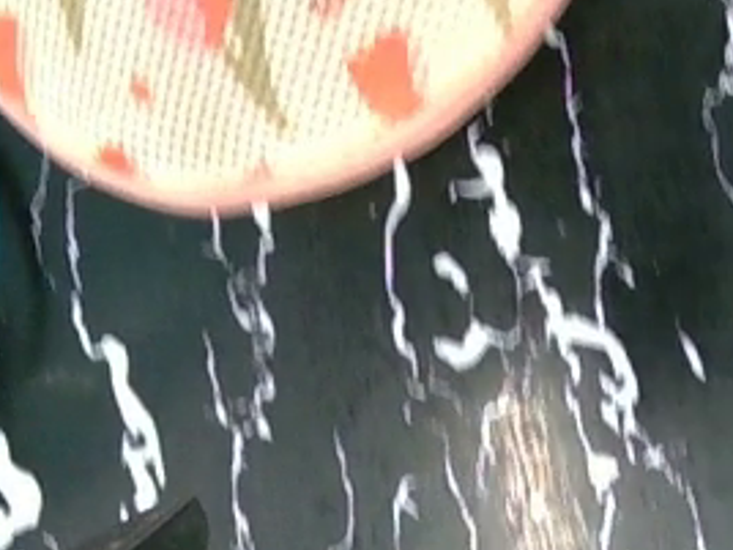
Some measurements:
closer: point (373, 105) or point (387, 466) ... point (373, 105)
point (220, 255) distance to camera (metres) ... 0.320
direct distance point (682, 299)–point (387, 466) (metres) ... 0.096
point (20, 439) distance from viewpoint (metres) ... 0.348
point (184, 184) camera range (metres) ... 0.274
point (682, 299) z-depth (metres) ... 0.271
